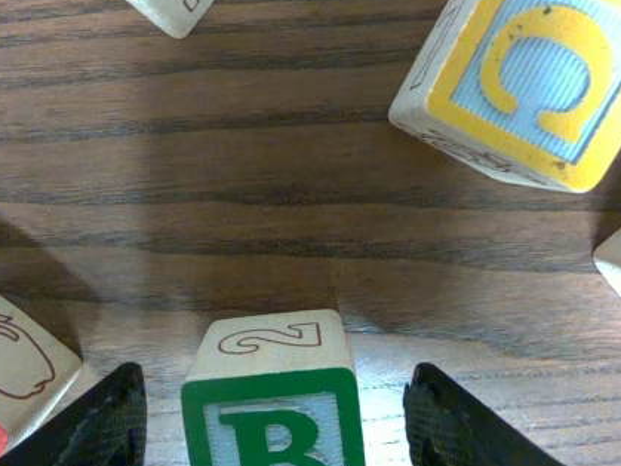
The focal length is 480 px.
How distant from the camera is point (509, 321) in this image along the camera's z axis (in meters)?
0.112

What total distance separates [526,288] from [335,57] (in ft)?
0.217

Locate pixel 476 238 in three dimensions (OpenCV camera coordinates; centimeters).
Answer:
(3.6, 0.1, 10.9)

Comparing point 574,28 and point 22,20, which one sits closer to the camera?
point 574,28

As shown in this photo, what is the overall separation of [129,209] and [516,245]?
0.282 ft

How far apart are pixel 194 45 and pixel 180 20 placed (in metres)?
0.010

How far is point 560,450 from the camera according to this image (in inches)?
4.65

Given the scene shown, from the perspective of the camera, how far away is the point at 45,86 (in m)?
0.100

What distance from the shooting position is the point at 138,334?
0.361 feet

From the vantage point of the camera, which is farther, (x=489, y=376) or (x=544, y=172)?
(x=489, y=376)

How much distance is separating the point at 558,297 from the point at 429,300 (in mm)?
29

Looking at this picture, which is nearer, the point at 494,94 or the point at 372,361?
the point at 494,94

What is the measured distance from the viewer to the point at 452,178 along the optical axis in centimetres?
10.6

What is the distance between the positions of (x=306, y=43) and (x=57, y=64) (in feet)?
0.178

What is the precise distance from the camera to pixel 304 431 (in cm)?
8.2

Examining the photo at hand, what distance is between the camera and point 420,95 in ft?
0.254

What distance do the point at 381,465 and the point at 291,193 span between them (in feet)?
0.224

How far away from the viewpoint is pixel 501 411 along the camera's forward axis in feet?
0.380

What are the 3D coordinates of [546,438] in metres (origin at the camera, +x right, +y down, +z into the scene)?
(0.055, 0.048, 0.118)

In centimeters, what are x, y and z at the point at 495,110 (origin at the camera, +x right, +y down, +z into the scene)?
(2.8, -1.9, 7.5)

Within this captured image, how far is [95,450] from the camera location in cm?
7.4
